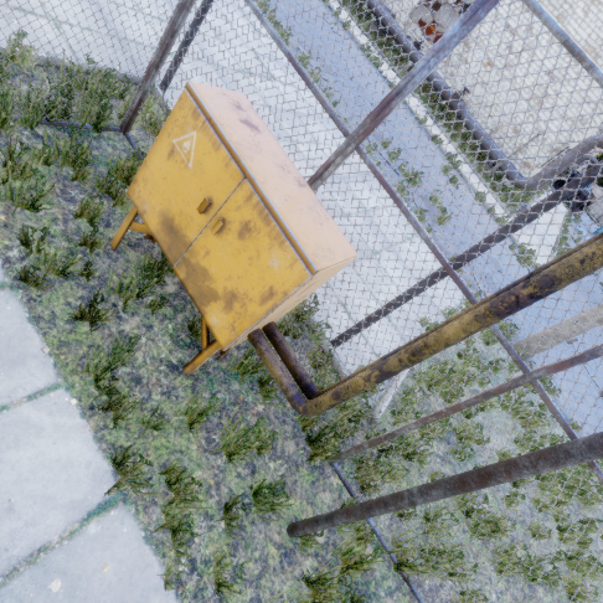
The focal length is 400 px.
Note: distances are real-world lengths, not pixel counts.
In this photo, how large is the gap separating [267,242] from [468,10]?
2.18 metres

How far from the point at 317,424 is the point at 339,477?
2.03ft

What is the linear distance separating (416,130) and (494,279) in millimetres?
7919

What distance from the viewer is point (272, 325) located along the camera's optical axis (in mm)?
3639

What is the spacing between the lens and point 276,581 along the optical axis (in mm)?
3648

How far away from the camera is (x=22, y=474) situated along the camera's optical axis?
2.91 m

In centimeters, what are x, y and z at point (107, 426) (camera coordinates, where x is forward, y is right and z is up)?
(339, -160, -101)

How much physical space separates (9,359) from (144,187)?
1.75 metres

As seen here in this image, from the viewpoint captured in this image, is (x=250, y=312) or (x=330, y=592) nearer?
(x=250, y=312)

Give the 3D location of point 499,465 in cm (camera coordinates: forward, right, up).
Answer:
(256, 125, -103)

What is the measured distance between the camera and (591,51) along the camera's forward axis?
67.9ft

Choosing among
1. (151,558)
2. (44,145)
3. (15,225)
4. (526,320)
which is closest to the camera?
(151,558)

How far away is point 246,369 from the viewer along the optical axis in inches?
172

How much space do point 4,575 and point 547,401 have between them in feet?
12.9

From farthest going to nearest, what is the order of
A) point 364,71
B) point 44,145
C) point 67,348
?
point 364,71 → point 44,145 → point 67,348

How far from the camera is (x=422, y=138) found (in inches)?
648

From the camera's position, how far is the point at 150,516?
3278mm

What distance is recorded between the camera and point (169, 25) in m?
4.20

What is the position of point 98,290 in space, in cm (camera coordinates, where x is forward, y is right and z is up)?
(358, -181, 11)

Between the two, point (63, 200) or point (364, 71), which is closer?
point (63, 200)

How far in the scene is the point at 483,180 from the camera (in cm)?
1975

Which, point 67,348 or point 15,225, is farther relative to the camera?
point 15,225

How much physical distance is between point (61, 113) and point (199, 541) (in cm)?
478
